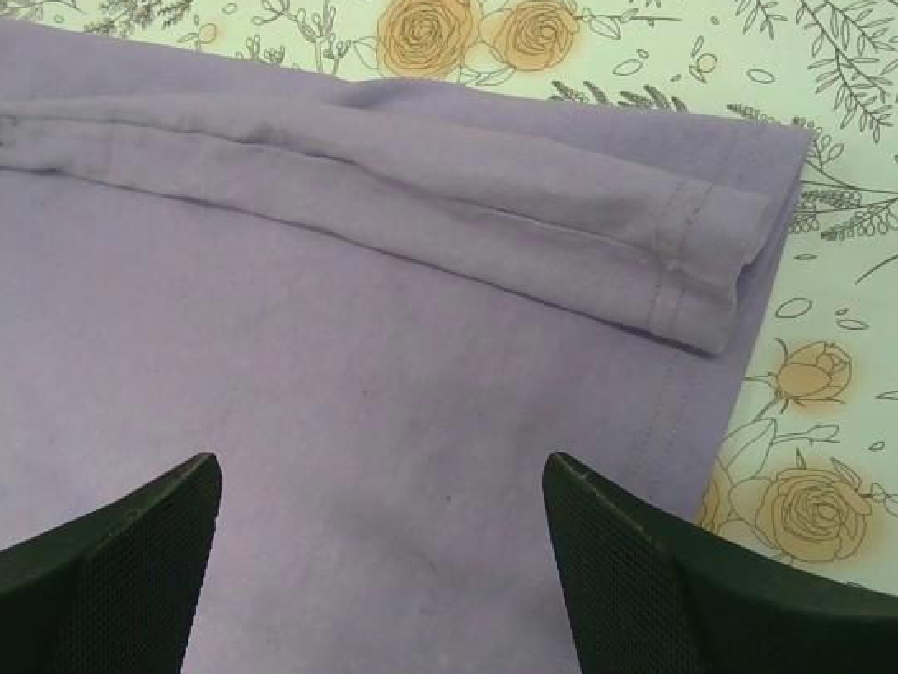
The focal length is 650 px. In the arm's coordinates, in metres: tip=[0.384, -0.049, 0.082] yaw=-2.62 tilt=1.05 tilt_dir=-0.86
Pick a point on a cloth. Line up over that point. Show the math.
Cloth: pixel (379, 294)
Spot straight below the gripper: (448, 471)
Error right in the picture ≈ -0.023 m
Error up in the picture ≈ 0.062 m
Picture right, in the arm's axes = (cos(yaw), sin(yaw)) = (cos(-2.62), sin(-2.62)) = (-0.867, -0.498)
Picture up, in the arm's axes = (-sin(yaw), cos(yaw)) = (0.498, -0.867)
Move = error right × picture right + error up × picture up = -0.023 × (-0.867, -0.498) + 0.062 × (0.498, -0.867) = (0.051, -0.042) m
Goal = tip + move = (0.384, -0.049) + (0.051, -0.042) = (0.435, -0.091) m
Distance to move = √(0.051² + (-0.042)²) = 0.066 m
Lined up before the move (within 0.02 m)? 0.066 ≥ 0.02, so no
